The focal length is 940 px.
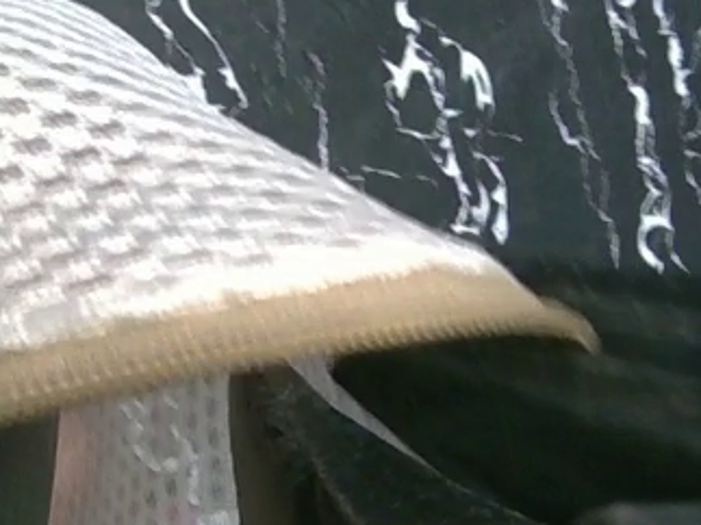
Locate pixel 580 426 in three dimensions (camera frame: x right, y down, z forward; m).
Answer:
(0.021, 0.016, 0.096)

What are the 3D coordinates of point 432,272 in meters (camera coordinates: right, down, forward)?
(0.008, 0.001, 0.101)

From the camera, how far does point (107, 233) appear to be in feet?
0.312

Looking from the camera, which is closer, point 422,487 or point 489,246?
point 422,487

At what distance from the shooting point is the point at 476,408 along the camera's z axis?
0.102m

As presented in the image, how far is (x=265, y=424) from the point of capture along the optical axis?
113mm

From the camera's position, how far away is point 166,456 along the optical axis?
294mm

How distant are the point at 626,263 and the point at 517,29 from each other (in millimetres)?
135

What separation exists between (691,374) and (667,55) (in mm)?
383

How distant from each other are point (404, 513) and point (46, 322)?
0.038 m

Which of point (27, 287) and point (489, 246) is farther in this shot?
point (489, 246)

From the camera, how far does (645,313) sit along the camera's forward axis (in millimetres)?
104

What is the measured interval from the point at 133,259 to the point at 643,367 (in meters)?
0.052

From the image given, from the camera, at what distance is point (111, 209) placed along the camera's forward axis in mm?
97

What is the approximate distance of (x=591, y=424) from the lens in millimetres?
96

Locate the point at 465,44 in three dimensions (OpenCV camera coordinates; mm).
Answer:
(40, -79, 354)

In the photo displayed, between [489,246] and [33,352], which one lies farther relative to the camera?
[489,246]

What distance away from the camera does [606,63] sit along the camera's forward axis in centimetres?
42.0

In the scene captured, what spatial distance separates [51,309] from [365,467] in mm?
34

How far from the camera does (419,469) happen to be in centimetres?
9.5

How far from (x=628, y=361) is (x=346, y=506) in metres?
0.035
